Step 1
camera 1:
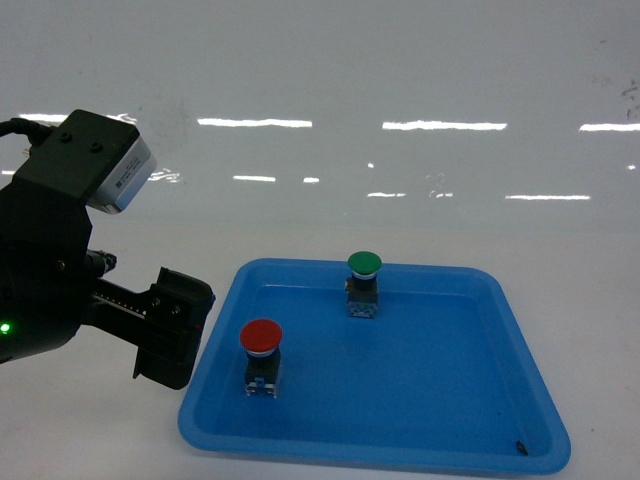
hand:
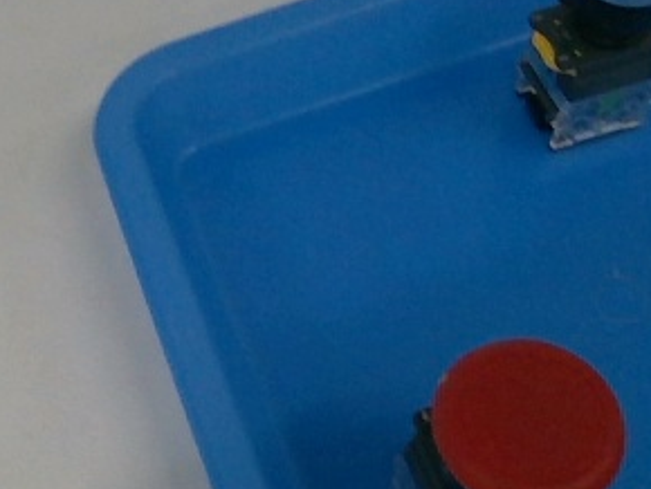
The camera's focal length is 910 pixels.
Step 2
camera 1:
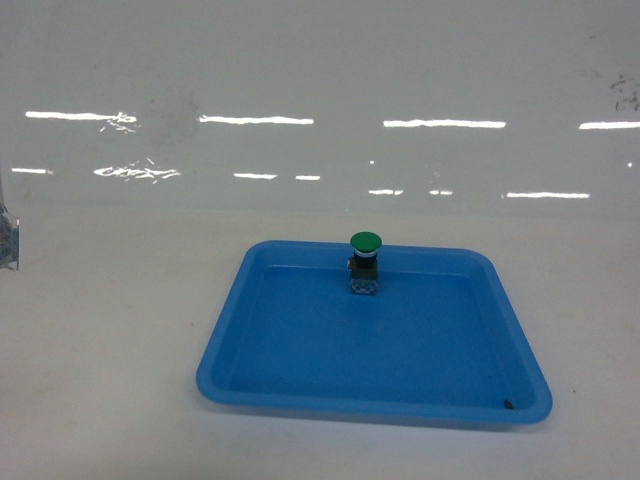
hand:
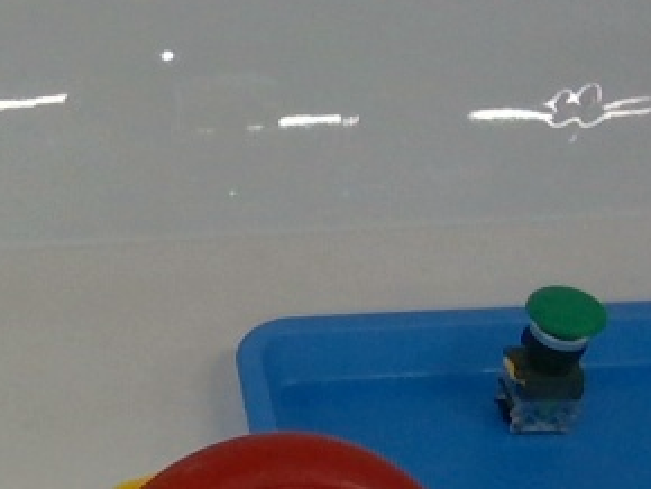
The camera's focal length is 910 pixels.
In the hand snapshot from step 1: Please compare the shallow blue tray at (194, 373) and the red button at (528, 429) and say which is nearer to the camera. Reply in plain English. Depth-wise, of the shallow blue tray at (194, 373) and the red button at (528, 429), the nearer is the red button.
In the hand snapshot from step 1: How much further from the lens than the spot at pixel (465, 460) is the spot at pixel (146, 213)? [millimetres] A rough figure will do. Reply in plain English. The distance from the camera to the spot at pixel (146, 213) exceeds that to the spot at pixel (465, 460) by 89 mm.
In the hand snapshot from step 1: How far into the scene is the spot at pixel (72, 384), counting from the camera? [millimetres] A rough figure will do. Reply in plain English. The depth of the spot at pixel (72, 384) is 277 mm.
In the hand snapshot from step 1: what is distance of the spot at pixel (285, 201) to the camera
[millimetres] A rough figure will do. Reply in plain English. The camera is separated from the spot at pixel (285, 201) by 313 mm.
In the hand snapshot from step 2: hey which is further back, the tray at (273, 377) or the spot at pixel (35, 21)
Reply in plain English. Of the tray at (273, 377) and the spot at pixel (35, 21), the one farther from the camera is the spot at pixel (35, 21).
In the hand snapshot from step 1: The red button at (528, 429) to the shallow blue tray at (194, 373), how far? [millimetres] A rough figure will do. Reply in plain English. The 3D distance between the red button at (528, 429) and the shallow blue tray at (194, 373) comes to 96 mm.
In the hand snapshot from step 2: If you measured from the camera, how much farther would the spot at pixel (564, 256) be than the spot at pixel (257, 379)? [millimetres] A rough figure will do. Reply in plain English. The range offset of the spot at pixel (564, 256) beyond the spot at pixel (257, 379) is 196 mm.
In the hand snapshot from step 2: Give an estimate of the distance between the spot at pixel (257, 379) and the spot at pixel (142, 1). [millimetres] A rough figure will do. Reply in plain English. The vector from the spot at pixel (257, 379) to the spot at pixel (142, 1) has a length of 279 mm.
